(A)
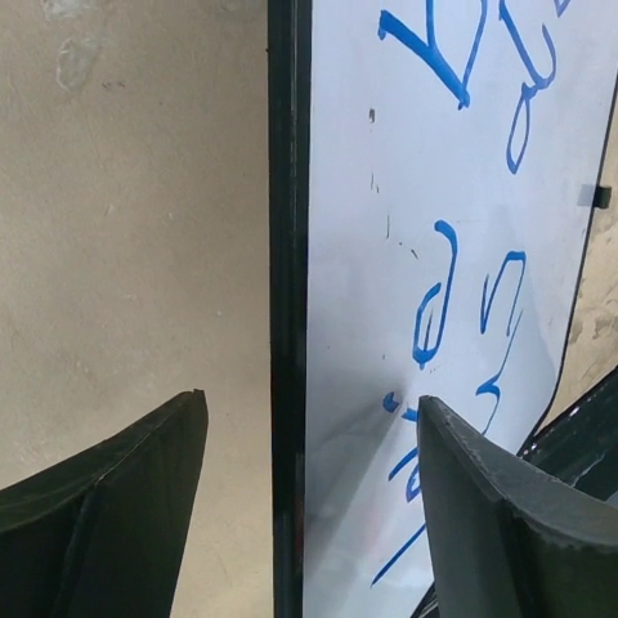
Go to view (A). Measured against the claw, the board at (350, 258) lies right.
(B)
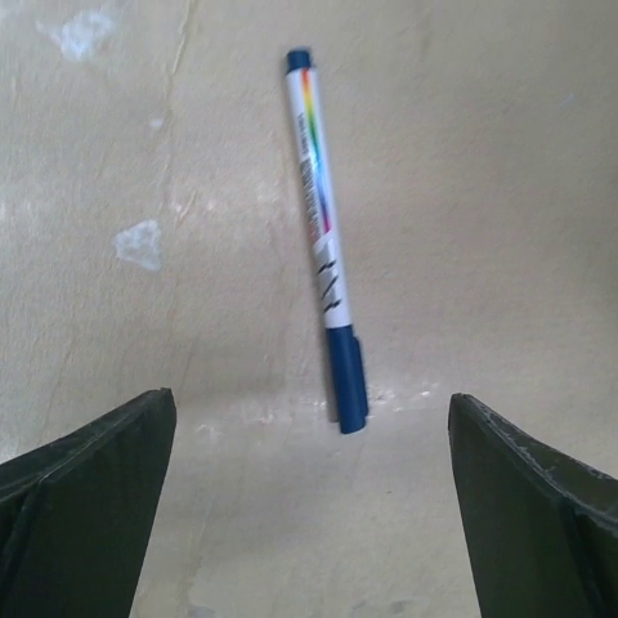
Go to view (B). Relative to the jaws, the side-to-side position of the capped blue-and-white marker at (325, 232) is 0.3cm right.
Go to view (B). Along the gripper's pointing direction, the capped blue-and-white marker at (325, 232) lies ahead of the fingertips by 8.1cm.
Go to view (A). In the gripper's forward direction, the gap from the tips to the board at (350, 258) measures 0.7cm.
